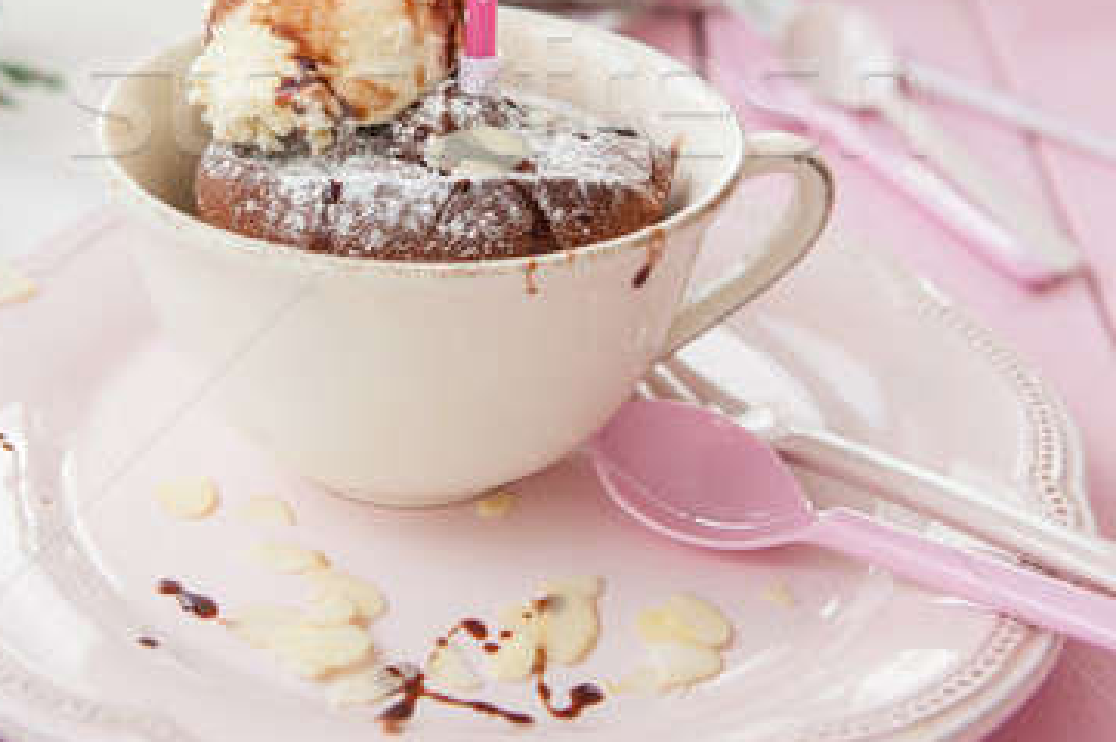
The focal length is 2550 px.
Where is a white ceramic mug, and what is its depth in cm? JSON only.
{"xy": [449, 326], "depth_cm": 37.0}
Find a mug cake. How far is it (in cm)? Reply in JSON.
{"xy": [387, 103], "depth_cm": 40.8}
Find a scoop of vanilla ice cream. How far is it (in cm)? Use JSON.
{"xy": [326, 17], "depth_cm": 40.7}
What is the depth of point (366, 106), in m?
0.407
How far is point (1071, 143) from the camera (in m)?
0.565
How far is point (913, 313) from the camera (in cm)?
45.0
